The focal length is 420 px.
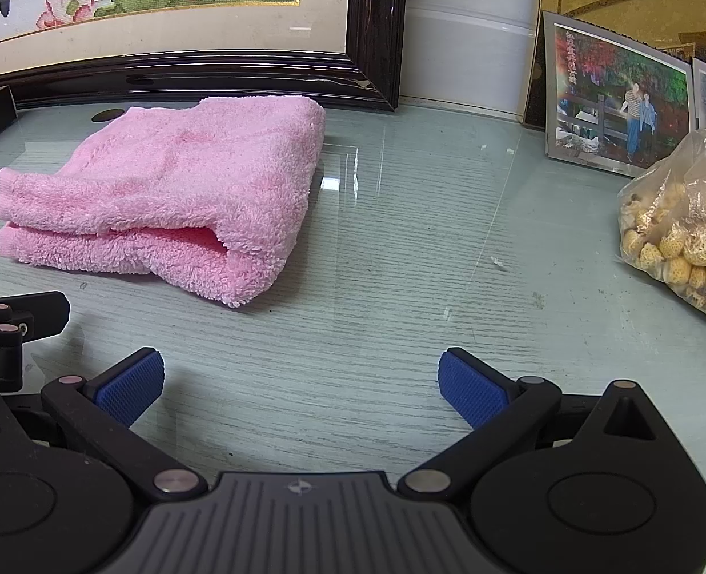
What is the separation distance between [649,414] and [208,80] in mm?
399

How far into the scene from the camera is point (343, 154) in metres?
0.291

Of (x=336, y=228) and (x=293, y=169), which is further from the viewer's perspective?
(x=336, y=228)

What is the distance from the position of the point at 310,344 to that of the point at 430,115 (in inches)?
10.89

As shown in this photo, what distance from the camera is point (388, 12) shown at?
0.300m

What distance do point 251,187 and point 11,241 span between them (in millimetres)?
139

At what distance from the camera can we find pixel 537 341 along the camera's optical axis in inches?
7.05

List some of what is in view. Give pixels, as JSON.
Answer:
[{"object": "bag", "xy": [705, 220]}]

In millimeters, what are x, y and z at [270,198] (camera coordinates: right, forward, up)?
(-35, 176, 37)

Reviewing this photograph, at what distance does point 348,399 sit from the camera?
0.153m

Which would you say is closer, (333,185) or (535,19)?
(333,185)

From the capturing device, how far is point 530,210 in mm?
258

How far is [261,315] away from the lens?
0.178 m

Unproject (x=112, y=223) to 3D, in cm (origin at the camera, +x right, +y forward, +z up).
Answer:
(-10.2, 15.9, 2.6)

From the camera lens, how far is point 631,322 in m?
0.190

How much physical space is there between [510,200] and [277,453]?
213mm

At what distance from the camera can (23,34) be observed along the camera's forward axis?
319 mm

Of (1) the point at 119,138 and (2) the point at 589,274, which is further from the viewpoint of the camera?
(1) the point at 119,138
